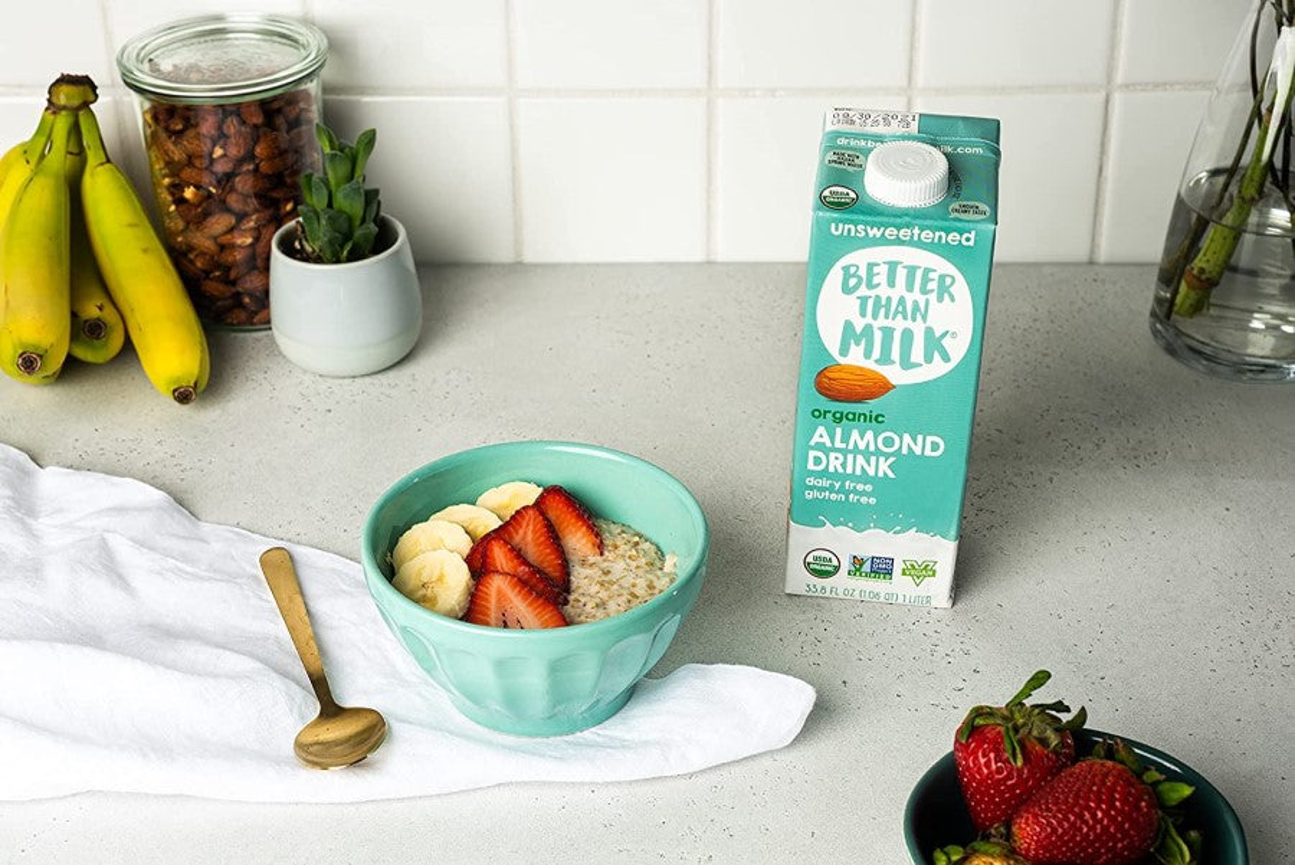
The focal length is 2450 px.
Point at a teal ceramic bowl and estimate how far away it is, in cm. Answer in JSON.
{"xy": [548, 655], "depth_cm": 100.0}
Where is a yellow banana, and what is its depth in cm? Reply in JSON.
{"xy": [141, 275], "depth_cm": 127.3}
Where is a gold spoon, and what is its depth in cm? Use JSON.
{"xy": [333, 720], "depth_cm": 104.3}
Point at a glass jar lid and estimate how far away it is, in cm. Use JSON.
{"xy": [222, 58], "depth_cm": 129.7}
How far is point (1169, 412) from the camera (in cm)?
126.0
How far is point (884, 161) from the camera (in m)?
1.048
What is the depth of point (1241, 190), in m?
1.233
